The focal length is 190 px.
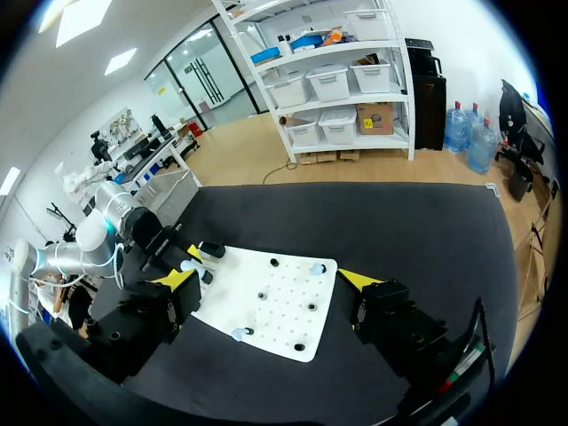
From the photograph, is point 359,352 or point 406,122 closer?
point 359,352

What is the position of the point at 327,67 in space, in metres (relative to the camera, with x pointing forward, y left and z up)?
(1.162, -0.444, 1.138)

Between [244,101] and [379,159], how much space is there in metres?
2.956

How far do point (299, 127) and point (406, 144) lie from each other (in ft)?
3.092

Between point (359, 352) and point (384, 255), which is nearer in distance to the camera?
point (359, 352)

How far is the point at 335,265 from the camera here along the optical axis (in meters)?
0.258

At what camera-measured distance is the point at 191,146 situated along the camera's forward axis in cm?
329.4

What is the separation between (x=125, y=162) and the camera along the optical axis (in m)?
1.710

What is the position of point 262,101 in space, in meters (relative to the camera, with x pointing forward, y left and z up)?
(3.235, 0.210, 2.050)

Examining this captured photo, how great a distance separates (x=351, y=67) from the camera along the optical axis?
3.085 ft

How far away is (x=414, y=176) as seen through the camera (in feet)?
3.792

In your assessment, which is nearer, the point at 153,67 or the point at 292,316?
the point at 292,316

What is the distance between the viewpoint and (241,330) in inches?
8.71

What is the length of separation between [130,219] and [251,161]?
2.016 m

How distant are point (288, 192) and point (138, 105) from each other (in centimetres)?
477.9

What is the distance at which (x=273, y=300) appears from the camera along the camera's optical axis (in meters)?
0.259

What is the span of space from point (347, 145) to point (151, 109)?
448.3cm

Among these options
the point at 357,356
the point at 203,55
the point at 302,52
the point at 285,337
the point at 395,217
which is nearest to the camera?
the point at 357,356

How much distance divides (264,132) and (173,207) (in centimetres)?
241.8

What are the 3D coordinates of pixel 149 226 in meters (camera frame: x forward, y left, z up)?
(0.302, 0.236, -0.037)

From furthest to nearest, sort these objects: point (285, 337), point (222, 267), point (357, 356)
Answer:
point (222, 267)
point (285, 337)
point (357, 356)

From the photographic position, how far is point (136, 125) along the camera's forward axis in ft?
10.307

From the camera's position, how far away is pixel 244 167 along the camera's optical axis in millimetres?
2168
